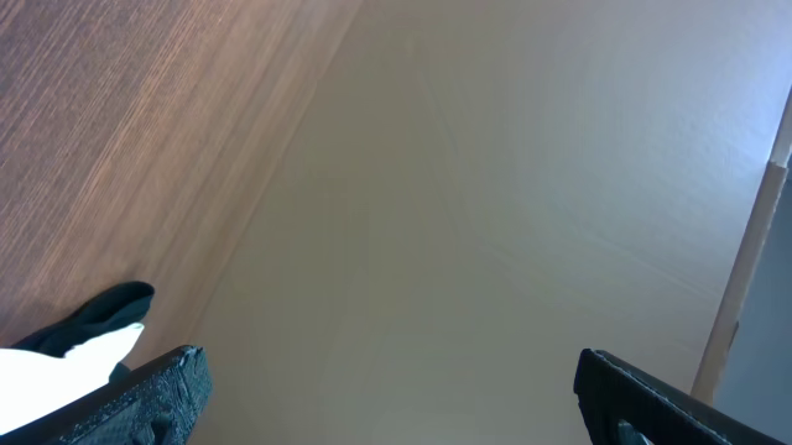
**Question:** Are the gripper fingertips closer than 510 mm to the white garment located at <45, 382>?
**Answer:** yes

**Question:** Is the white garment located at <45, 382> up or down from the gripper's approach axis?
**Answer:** down

